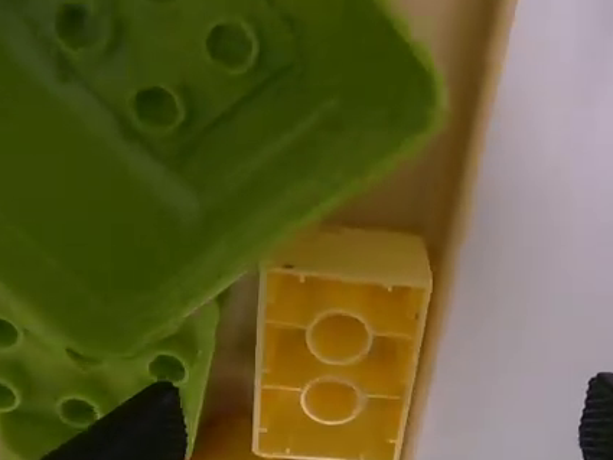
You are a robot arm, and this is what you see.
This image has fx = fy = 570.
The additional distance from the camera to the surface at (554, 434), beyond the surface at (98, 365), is 2.4 cm.
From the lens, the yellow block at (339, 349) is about 11.8 cm away.
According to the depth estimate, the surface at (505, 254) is 13.2 cm from the camera.
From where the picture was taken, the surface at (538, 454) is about 15.9 cm away.
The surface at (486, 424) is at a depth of 15.6 cm.
